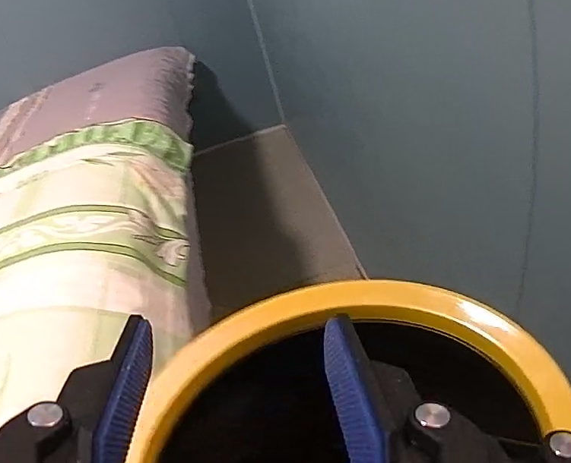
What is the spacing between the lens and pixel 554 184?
0.276 meters

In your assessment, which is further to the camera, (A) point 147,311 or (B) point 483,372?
(A) point 147,311

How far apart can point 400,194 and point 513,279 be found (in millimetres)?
290

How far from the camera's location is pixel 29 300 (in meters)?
0.421

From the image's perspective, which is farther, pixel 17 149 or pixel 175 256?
pixel 17 149

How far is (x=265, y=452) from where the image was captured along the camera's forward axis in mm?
362

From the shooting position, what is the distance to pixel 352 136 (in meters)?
0.814

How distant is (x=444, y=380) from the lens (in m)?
0.305

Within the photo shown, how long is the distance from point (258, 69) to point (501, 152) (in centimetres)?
148.6

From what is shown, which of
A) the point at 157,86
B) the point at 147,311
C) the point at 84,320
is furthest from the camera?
the point at 157,86

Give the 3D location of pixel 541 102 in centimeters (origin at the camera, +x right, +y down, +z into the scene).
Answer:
(16.7, -8.0, 26.0)

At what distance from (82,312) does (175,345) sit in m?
0.096

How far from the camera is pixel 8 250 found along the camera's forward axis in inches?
20.31

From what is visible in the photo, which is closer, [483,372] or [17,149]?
[483,372]

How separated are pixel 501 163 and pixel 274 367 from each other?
0.235 metres

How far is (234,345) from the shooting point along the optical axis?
0.311 metres

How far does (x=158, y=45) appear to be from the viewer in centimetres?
155.9

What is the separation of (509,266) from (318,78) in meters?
0.653

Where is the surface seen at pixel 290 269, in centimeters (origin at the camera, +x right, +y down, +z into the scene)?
(1.4, 9.8, 119.1)

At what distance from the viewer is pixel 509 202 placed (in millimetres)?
349

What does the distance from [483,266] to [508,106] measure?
18.5cm

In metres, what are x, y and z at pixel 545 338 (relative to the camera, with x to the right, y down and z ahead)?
(0.217, 0.090, 0.339)

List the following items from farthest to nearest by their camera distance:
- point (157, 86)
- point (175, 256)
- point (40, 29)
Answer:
point (40, 29)
point (157, 86)
point (175, 256)
